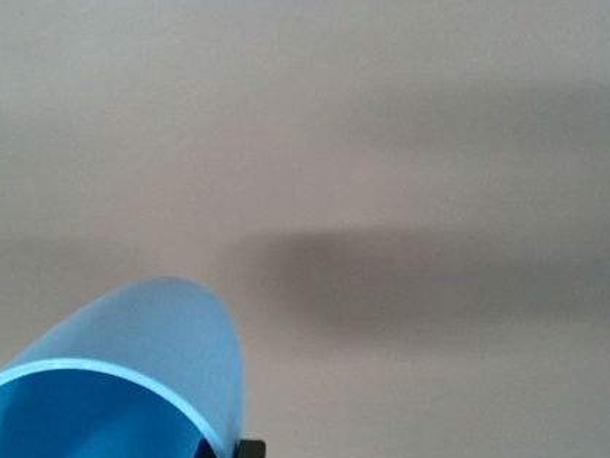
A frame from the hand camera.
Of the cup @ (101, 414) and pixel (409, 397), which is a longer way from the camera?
Pixel (409, 397)
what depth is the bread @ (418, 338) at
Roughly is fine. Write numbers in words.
Not in the image
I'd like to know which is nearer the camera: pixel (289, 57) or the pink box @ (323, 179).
Pink box not visible
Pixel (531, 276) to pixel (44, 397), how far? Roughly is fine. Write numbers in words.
Ten inches
